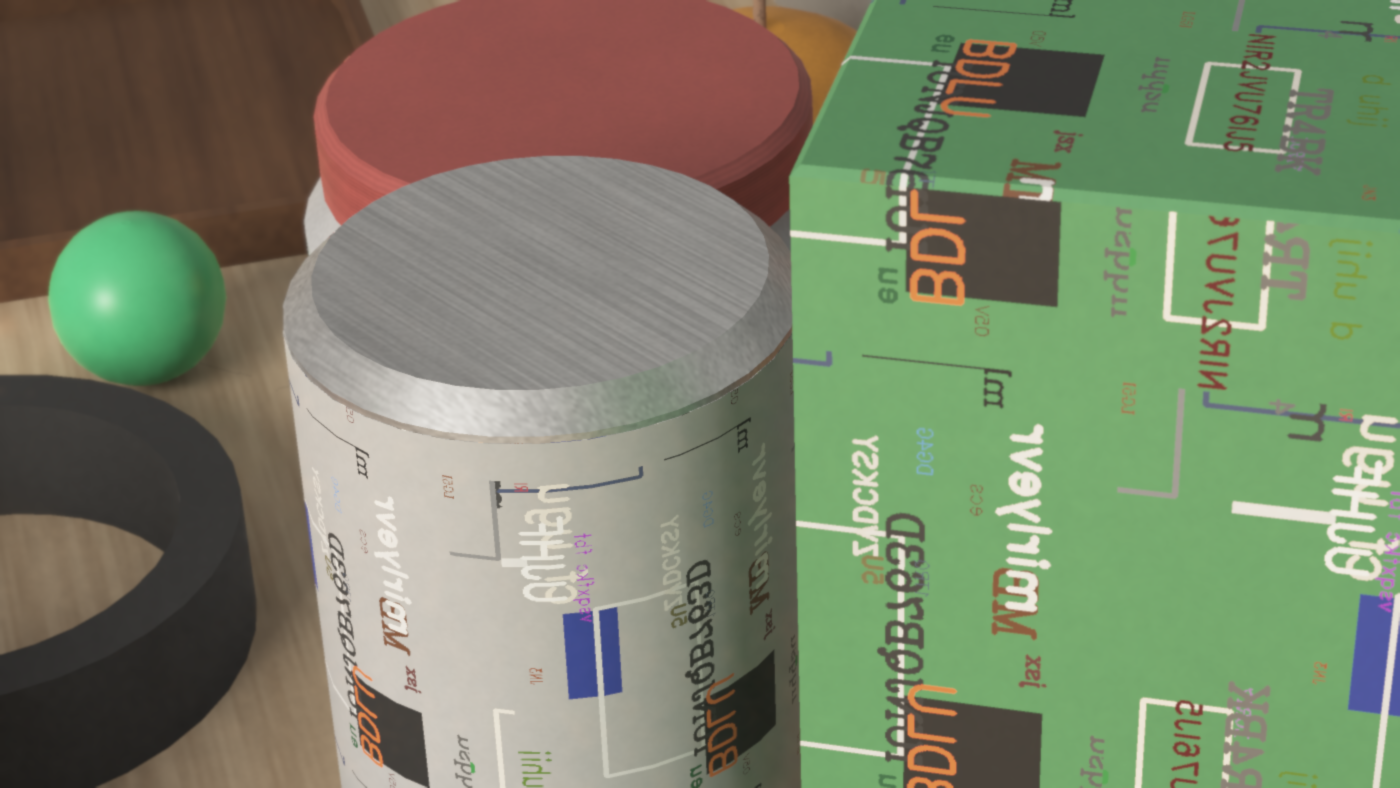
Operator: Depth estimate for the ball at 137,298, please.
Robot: 564 millimetres
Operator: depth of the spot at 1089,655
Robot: 276 millimetres
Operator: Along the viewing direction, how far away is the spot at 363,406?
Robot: 360 millimetres
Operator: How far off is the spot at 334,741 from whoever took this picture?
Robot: 493 millimetres
